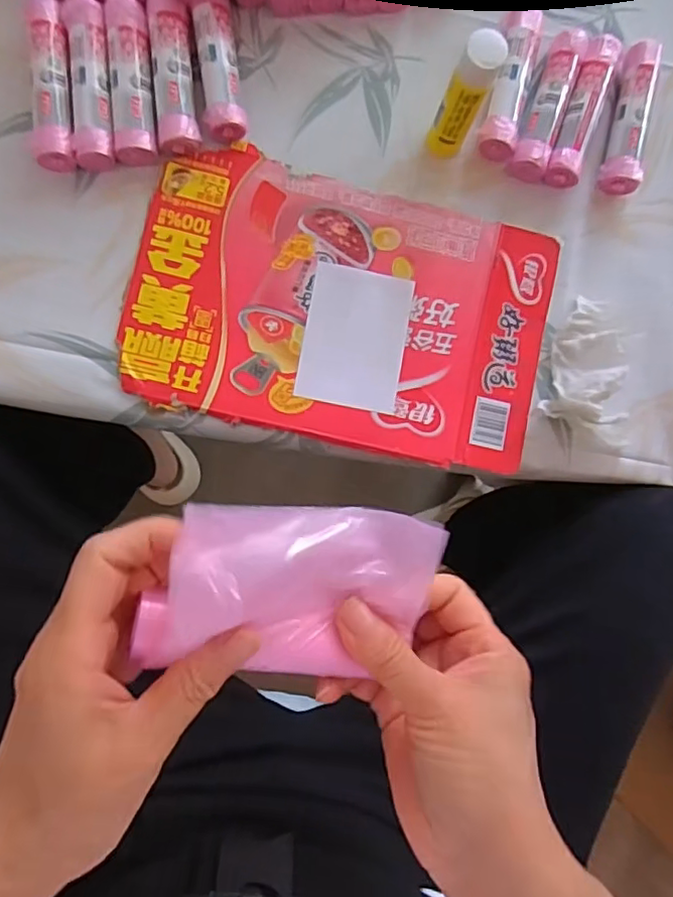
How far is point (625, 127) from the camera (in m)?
0.48
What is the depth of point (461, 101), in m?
0.42
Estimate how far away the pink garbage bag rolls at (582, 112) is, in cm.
49.0
